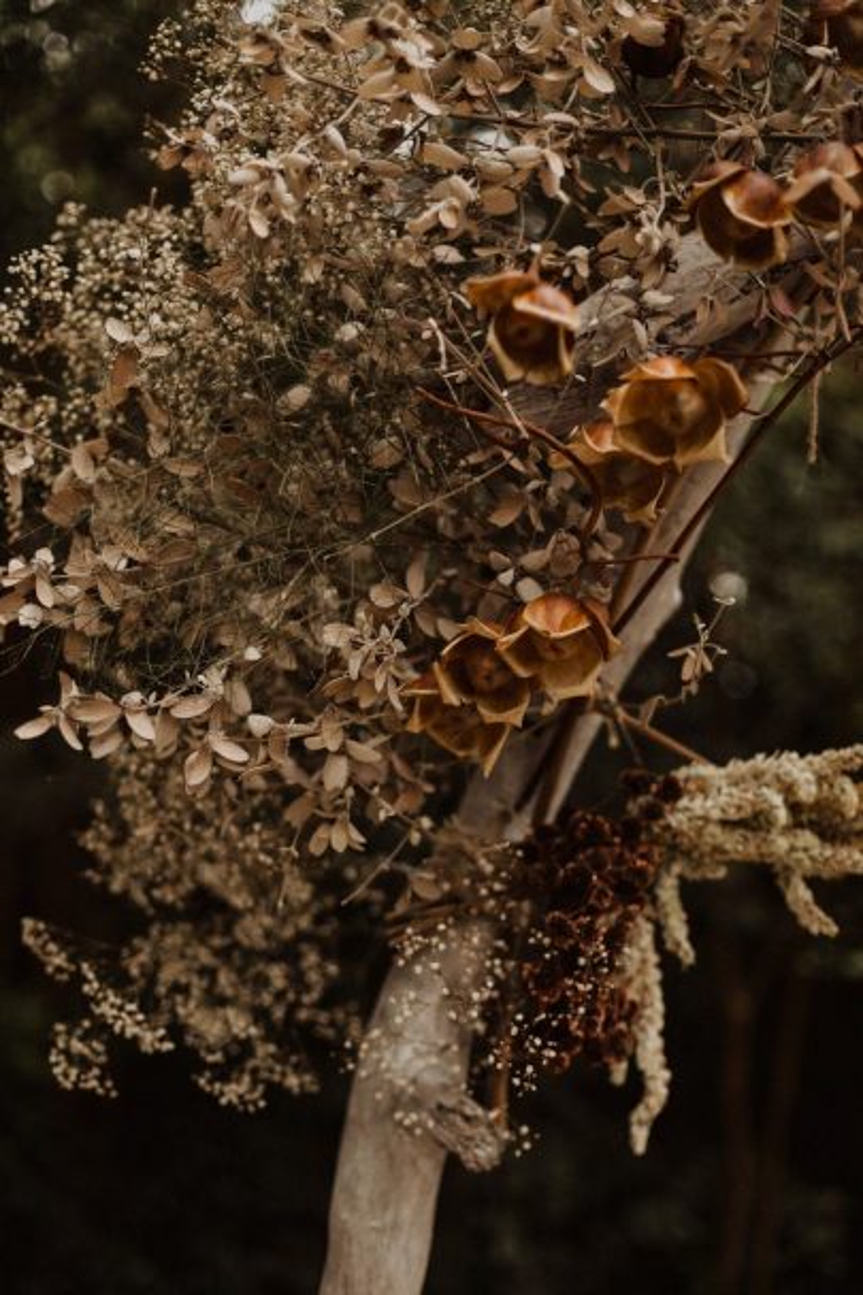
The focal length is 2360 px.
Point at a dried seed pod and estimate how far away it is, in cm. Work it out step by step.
Position in the image: (676, 410)
Edges: (614, 424), (746, 392)
Size in pixels = sqrt((746 - 614)**2 + (424 - 392)**2) = 136 px
True size ~ 4.5 cm
Depth = focal length * true size / size in pixels = 2360 * 4.5 / 136 = 78.1 cm
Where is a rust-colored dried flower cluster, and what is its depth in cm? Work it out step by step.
Position in the image: (582, 938)
Edges: (565, 1068), (591, 814)
Size in pixels = sqrt((591 - 565)**2 + (1068 - 814)**2) = 255 px
True size ~ 10.5 cm
Depth = focal length * true size / size in pixels = 2360 * 10.5 / 255 = 97.2 cm
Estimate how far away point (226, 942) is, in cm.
113.6
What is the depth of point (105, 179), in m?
1.28
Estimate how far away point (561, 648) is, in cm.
81.7
